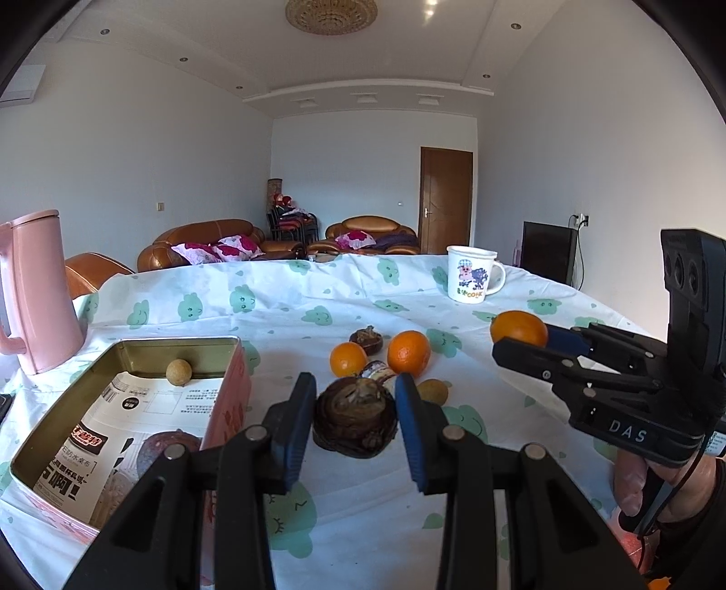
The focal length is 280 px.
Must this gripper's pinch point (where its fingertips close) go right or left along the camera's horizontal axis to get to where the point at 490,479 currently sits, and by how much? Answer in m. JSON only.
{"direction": "right", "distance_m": 0.035}

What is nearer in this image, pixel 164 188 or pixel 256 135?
pixel 164 188

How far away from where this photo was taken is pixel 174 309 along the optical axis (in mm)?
382

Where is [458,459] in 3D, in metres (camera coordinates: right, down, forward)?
(0.028, 0.041, 0.065)

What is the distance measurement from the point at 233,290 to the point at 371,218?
3.875 metres

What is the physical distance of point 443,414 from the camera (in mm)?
89

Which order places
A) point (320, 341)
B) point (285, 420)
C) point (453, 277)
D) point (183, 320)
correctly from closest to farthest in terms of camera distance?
point (285, 420)
point (320, 341)
point (183, 320)
point (453, 277)

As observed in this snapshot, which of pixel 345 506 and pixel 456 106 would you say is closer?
pixel 345 506

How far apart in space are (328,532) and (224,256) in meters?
2.804

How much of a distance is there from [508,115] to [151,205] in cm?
411.4

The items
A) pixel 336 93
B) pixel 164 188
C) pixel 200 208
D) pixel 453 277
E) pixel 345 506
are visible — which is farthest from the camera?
pixel 336 93

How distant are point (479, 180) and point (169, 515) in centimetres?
472.9

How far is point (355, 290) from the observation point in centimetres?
50.1

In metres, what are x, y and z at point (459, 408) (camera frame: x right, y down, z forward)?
(0.090, 0.084, 0.217)

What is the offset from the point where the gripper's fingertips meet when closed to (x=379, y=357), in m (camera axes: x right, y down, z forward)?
(0.026, 0.016, 0.169)

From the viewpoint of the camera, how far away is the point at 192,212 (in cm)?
274.5

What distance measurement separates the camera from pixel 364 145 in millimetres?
3997

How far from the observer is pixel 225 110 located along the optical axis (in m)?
2.815

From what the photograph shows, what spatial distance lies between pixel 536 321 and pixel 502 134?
12.323 ft

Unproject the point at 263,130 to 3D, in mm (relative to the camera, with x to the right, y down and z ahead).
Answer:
(-1577, -3101, 3874)

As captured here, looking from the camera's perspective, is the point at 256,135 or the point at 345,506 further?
the point at 256,135

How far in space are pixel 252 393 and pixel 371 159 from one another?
15.139 ft

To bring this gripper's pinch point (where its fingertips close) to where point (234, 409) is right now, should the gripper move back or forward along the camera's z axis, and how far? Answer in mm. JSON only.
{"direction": "forward", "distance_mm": 45}

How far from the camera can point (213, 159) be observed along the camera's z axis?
2900mm

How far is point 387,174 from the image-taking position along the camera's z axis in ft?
13.457

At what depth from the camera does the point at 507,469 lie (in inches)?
2.44

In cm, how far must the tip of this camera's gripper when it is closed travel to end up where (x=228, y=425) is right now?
9.3
